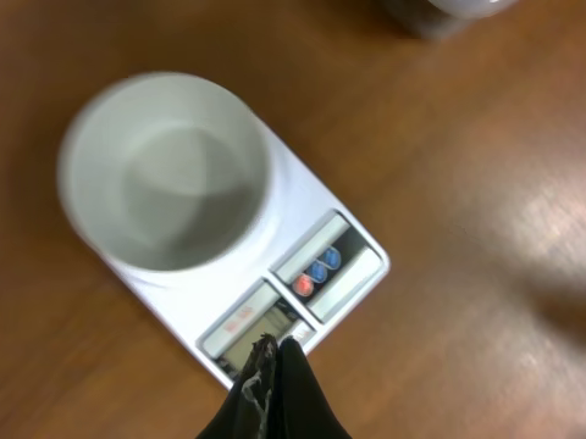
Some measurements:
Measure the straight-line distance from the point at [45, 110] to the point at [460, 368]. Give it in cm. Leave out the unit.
39.0

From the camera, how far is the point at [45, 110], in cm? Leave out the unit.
31.3

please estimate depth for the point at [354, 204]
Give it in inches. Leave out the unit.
12.7

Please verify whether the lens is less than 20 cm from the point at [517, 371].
no

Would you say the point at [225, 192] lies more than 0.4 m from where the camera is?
no

